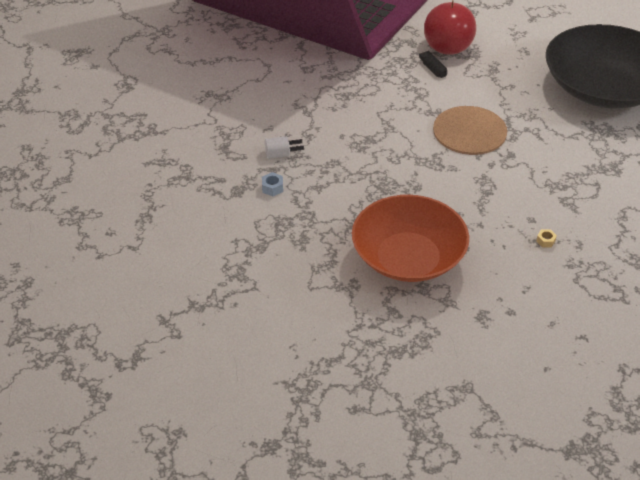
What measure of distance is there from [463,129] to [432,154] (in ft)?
0.205

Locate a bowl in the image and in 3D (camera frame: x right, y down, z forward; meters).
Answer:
(410,237), at (0.105, -0.003, 1.136)

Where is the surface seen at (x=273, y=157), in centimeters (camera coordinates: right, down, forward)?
(-5.9, -10.4, 123.5)

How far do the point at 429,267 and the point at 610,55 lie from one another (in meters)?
0.484

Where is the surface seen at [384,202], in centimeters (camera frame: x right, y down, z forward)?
(7.5, -4.3, 113.5)

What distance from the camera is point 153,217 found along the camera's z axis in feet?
3.834

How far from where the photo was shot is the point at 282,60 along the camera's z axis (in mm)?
1389

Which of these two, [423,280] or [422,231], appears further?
[422,231]

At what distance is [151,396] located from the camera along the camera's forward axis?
3.242 feet

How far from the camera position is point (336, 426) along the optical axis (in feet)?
3.154

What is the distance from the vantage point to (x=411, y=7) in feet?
4.790

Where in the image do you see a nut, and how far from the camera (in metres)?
(272, 180), 1.204 metres

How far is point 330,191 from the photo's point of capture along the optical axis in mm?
1198

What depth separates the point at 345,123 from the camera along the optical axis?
4.230 feet

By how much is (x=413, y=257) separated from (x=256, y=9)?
1.650ft

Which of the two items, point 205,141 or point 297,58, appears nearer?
point 205,141

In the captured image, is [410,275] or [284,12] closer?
[410,275]

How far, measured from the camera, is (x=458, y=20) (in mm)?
1346

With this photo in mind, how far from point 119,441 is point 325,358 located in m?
0.224
